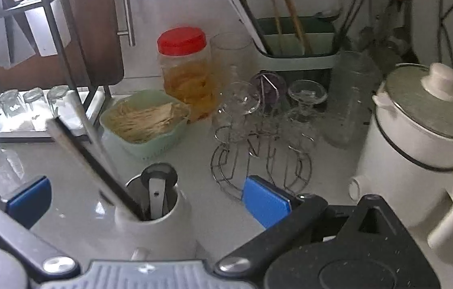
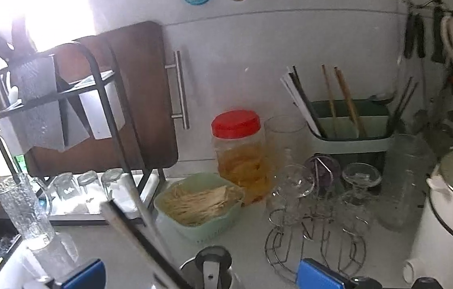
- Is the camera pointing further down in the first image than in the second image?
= yes
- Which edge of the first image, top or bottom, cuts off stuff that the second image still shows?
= top
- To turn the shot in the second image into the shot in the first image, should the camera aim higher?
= no
